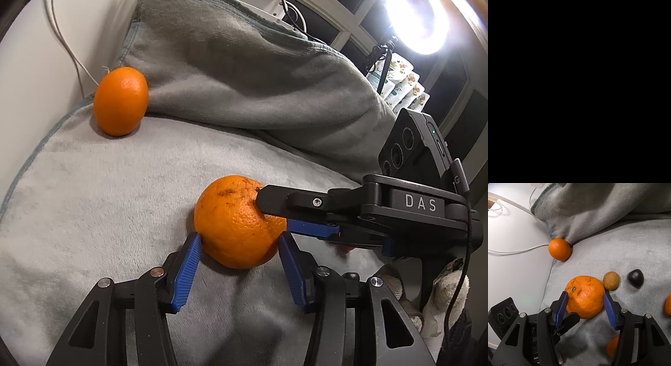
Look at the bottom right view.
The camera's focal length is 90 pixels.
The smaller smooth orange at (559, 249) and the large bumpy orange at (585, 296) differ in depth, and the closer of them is the large bumpy orange.
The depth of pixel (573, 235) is 0.23 m.
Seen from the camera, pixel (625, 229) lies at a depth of 0.14 m.
